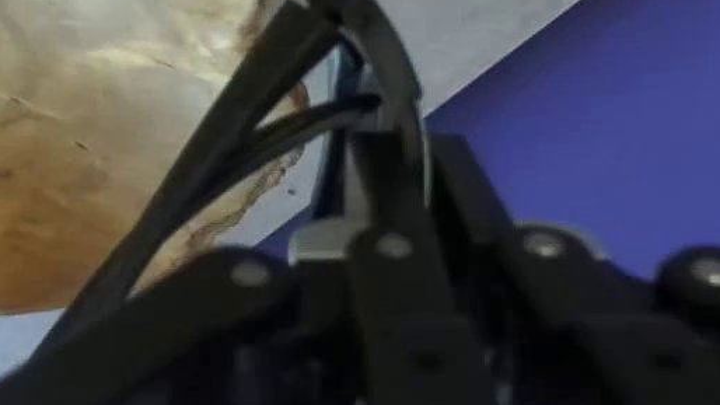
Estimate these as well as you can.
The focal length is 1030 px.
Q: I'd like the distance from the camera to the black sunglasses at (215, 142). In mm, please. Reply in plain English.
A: The estimated depth of the black sunglasses at (215, 142) from the camera is 181 mm.
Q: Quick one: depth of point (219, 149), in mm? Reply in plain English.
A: Seen from the camera, point (219, 149) lies at a depth of 181 mm.
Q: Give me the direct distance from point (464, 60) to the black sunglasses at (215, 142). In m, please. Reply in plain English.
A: Going straight from point (464, 60) to the black sunglasses at (215, 142) covers 0.200 m.
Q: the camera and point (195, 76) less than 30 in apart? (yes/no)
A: yes
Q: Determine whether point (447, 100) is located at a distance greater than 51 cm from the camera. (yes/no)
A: no
